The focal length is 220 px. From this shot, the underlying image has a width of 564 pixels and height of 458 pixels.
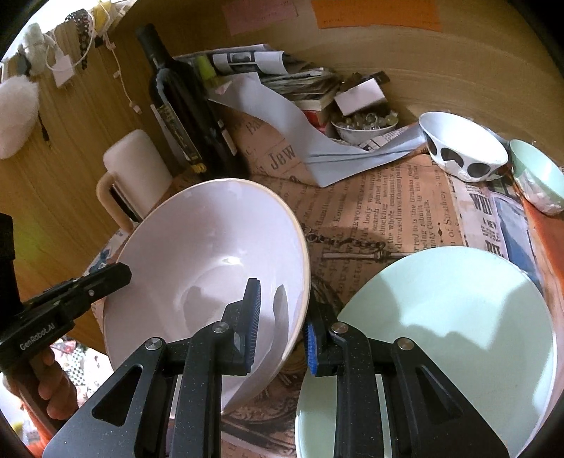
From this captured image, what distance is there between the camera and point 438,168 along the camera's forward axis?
0.717 feet

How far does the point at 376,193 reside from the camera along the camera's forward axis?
0.726 ft

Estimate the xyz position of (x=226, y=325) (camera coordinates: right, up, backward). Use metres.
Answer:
(-0.019, -0.035, -0.077)

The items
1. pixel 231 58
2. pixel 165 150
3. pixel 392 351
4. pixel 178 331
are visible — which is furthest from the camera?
pixel 165 150

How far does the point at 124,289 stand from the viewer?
14.2 cm

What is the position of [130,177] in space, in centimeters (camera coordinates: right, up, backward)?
(-20.2, 7.8, -24.8)

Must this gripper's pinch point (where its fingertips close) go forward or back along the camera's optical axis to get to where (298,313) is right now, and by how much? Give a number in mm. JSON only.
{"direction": "back", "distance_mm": 48}

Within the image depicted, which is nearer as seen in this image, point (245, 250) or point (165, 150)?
point (245, 250)

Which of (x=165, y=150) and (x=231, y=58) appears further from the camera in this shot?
(x=165, y=150)

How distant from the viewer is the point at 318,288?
15.9cm

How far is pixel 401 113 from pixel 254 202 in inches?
12.87

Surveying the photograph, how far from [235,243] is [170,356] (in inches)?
4.28

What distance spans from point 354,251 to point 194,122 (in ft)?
0.78

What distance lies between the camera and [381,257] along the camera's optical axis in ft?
0.54

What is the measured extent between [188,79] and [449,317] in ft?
1.16

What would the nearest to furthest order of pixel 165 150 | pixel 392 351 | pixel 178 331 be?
pixel 392 351 → pixel 178 331 → pixel 165 150

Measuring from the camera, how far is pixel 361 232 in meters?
0.19

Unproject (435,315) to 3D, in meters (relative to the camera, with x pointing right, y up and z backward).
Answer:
(0.106, -0.054, -0.107)

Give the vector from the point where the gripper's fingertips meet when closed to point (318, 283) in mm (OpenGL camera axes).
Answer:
(32, -2, -33)

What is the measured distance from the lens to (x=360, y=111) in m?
0.26

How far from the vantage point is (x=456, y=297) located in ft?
0.34

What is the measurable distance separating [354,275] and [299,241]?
0.09m

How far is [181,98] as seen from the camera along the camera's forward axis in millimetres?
212

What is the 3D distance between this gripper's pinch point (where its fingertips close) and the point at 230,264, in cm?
5.7

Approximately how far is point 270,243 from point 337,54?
34.6cm

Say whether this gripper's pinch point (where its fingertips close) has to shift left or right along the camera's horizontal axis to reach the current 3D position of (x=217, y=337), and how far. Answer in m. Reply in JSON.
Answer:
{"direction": "left", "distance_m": 0.022}

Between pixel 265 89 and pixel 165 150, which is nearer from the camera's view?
pixel 265 89
